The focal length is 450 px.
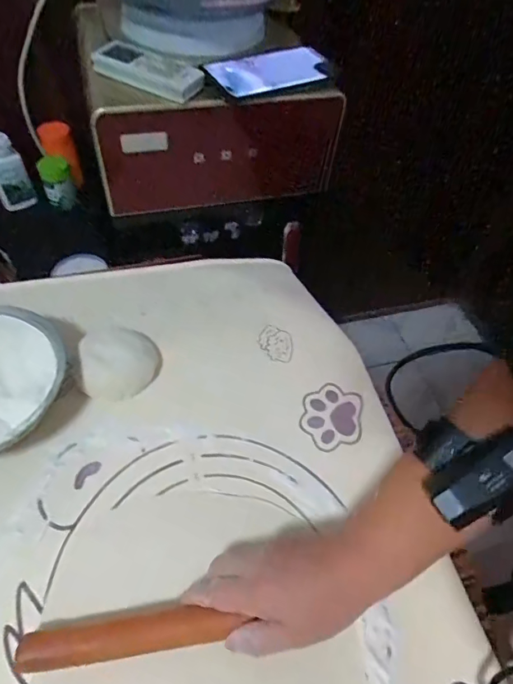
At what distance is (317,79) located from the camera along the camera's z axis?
51.0 cm

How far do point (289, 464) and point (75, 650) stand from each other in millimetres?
231

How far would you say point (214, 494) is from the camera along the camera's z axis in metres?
0.427

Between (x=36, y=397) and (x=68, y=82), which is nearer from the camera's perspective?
(x=36, y=397)

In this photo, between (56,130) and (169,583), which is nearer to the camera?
(169,583)

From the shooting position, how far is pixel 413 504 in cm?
31.5

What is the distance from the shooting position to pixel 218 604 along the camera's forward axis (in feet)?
1.077

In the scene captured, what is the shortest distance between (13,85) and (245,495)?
0.714 m

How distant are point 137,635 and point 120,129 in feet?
1.555

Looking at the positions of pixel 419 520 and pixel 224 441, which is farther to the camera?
pixel 224 441

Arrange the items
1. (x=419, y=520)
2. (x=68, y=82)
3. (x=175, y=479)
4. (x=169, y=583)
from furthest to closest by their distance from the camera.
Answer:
1. (x=68, y=82)
2. (x=175, y=479)
3. (x=169, y=583)
4. (x=419, y=520)

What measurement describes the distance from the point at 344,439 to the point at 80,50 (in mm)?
647

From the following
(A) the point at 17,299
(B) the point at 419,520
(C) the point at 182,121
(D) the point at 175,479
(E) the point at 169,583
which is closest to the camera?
(B) the point at 419,520

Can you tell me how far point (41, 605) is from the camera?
0.363m

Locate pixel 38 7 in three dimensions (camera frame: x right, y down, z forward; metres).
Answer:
(-0.304, -0.466, 0.621)

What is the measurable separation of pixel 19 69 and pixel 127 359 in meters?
0.530

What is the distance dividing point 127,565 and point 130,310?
0.930 ft

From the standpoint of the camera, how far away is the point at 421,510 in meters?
0.313

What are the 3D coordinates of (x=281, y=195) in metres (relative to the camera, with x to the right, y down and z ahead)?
(0.035, -0.200, 0.610)

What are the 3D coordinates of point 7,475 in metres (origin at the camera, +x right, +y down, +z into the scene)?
(-0.233, 0.125, 0.416)

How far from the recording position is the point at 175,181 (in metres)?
0.548

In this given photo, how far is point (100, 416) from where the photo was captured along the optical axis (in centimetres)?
46.0

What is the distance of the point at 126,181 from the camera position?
53.4 cm
